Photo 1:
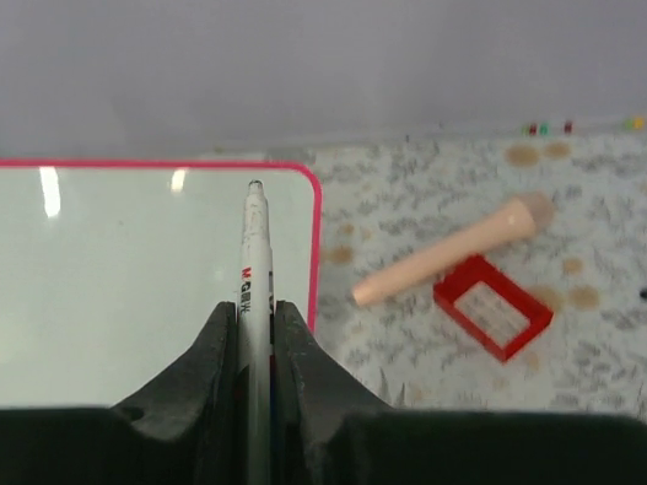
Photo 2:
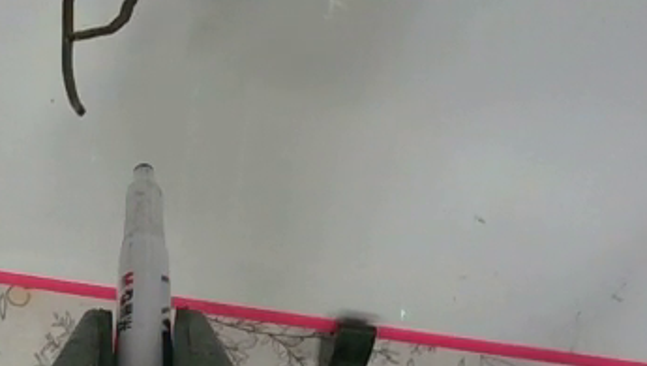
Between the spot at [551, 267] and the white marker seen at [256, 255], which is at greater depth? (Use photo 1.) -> The spot at [551, 267]
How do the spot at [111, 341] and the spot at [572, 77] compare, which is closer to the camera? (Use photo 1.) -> The spot at [111, 341]
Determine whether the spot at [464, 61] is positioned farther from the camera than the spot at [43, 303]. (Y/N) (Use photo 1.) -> Y
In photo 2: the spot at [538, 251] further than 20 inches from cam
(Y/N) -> N
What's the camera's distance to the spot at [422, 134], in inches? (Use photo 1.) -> 29.3 inches
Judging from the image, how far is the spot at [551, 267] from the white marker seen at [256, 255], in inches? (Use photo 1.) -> 20.7 inches
